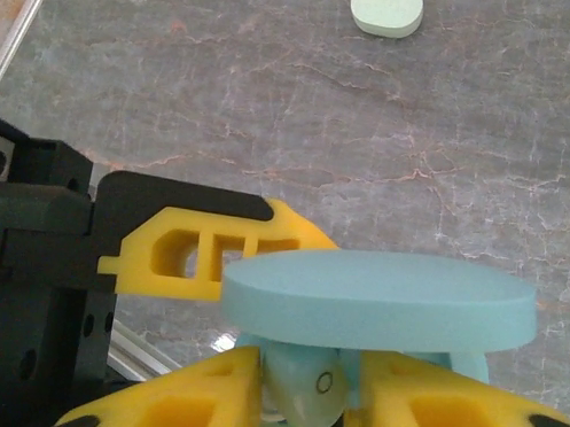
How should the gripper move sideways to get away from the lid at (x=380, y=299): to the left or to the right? left
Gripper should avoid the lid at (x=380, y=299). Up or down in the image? down
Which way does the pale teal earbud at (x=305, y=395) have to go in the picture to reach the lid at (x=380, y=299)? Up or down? up
